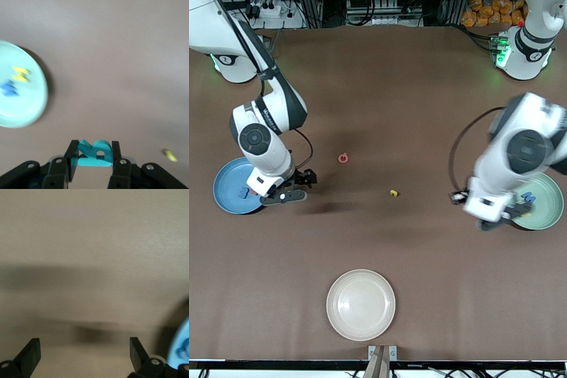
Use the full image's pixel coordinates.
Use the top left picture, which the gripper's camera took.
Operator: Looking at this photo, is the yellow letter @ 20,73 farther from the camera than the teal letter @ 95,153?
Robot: Yes.
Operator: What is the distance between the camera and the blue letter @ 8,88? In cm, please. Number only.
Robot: 37.5
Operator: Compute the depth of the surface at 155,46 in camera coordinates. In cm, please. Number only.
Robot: 32.1
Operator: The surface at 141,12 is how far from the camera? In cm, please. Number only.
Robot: 30.8
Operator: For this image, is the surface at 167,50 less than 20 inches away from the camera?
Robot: Yes.
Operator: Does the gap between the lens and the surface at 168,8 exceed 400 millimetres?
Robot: No.
